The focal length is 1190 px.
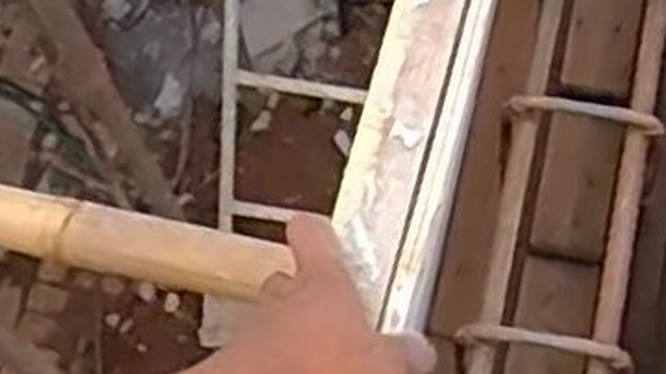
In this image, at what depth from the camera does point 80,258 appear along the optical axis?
1172 millimetres

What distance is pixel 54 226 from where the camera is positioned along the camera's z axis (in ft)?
3.88

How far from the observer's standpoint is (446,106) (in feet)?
2.08

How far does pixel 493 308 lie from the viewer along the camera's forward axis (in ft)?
2.06

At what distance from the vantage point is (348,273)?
58.0 centimetres

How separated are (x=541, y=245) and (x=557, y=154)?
0.241 feet

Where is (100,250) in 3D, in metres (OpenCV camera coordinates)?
(-0.219, 0.060, 1.175)

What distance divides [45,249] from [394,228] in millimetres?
644

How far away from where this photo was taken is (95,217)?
3.862 feet

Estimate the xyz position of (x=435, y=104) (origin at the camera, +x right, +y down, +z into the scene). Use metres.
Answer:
(0.055, -0.044, 0.637)

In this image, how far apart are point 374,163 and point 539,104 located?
0.351ft

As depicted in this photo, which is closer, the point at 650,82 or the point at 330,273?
the point at 330,273

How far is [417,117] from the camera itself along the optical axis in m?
0.64

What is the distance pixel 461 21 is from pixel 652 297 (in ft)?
1.52

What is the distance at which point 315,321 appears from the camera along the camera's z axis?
52.4 cm

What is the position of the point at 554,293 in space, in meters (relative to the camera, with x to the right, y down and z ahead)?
(0.163, 0.079, 0.871)

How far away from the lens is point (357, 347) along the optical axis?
529 millimetres

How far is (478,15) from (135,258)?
601 mm
